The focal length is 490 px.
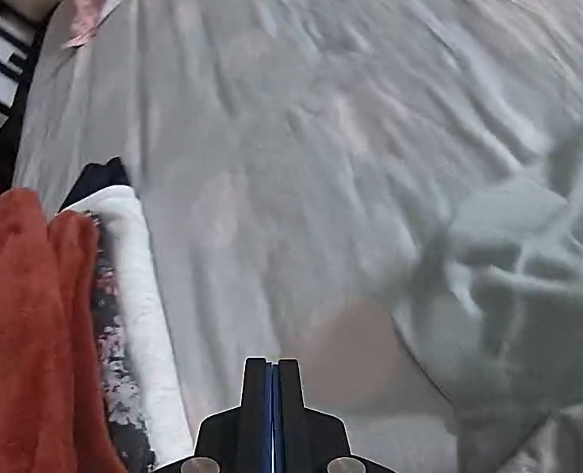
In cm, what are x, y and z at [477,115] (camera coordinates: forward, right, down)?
(29.9, 12.3, -8.0)

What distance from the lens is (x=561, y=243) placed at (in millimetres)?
214

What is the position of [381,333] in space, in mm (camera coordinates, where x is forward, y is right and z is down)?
(278, 53, 57)

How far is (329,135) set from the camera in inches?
14.06

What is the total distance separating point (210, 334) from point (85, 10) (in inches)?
24.89

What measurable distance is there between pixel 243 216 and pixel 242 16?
0.797 ft

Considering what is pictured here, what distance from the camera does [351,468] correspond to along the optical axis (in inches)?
2.86

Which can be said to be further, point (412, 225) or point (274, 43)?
point (274, 43)

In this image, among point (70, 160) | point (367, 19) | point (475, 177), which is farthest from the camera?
point (70, 160)

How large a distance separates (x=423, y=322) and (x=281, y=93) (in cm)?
23.5

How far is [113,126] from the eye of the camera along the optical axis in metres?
0.52

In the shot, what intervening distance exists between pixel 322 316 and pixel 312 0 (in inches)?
11.94

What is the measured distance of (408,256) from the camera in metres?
0.29

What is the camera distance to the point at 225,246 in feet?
1.21

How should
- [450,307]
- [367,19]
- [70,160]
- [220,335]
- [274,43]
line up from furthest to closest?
[70,160]
[274,43]
[367,19]
[220,335]
[450,307]

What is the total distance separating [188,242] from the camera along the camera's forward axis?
390 mm

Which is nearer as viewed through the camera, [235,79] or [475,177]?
[475,177]

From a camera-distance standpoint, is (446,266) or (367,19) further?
(367,19)

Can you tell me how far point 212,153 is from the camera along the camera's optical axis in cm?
41.6

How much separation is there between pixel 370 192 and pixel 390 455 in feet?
0.55

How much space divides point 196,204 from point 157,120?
5.30 inches

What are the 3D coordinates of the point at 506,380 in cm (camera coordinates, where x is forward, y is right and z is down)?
(22.7, 11.2, 7.4)

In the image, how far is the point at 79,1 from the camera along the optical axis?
68.1 centimetres
